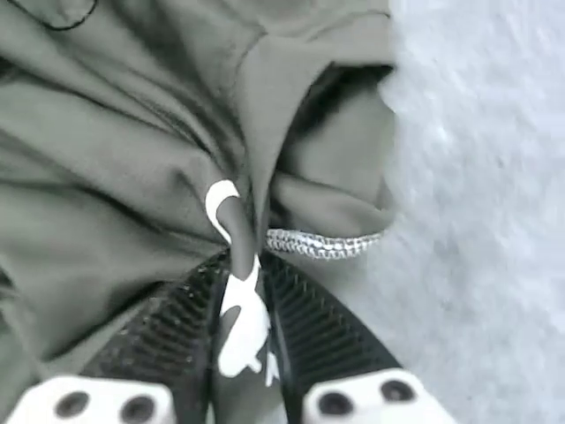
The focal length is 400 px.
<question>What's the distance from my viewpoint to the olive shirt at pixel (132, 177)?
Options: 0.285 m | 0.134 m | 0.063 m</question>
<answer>0.134 m</answer>
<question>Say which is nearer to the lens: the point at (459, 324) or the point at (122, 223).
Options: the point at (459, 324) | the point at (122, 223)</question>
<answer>the point at (122, 223)</answer>
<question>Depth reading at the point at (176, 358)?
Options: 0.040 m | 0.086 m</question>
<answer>0.086 m</answer>
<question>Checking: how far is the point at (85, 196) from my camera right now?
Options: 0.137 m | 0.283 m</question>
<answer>0.137 m</answer>
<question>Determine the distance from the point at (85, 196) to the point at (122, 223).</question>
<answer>0.015 m</answer>
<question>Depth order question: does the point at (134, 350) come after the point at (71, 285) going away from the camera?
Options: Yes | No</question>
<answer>No</answer>
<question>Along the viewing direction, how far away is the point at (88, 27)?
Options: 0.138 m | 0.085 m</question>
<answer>0.138 m</answer>
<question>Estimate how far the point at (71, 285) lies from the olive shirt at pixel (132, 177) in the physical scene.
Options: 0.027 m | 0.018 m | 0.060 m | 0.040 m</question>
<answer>0.040 m</answer>
